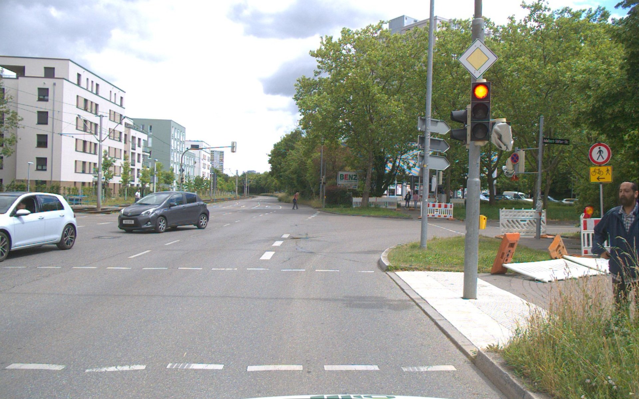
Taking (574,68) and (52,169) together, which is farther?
(52,169)

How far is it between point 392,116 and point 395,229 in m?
19.8

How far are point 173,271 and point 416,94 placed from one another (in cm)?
3618

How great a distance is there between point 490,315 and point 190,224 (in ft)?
53.3

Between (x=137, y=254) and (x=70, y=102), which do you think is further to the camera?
(x=70, y=102)

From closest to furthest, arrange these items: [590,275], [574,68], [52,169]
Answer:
[590,275], [574,68], [52,169]

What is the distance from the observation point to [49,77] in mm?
71646

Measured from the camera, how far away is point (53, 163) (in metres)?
70.1

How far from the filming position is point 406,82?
42.6 metres

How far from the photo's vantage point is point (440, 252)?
1320 centimetres

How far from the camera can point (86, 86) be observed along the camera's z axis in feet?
253

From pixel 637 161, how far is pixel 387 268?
45.1 ft

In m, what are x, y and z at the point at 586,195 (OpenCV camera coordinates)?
(9.68, -0.02, 19.87)

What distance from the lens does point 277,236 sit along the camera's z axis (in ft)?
61.8

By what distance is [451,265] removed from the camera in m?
11.2

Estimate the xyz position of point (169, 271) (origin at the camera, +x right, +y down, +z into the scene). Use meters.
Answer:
(-3.00, 1.40, 10.42)

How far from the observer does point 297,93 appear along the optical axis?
144 feet

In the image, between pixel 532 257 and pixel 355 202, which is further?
pixel 355 202

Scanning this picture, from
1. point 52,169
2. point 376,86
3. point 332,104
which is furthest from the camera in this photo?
point 52,169

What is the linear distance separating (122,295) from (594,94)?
46.8ft

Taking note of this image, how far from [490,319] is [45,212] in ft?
36.7

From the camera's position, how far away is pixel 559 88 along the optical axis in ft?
102

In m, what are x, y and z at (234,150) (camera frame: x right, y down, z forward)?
(-8.84, -4.32, 52.82)
